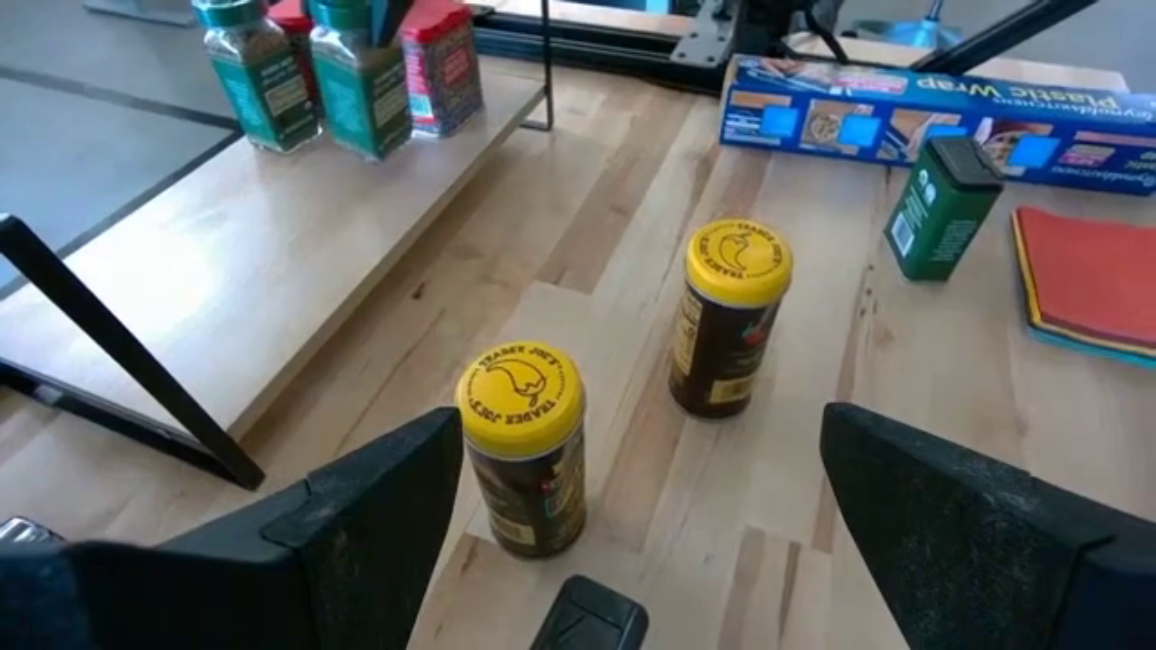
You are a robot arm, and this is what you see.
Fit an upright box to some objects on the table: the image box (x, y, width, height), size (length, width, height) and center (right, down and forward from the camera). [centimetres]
- yellow-lidded spice jar: [668, 218, 125, 201]; [4.7, 4.1, 11.0]; [7.4, 0.6, 30.8] cm

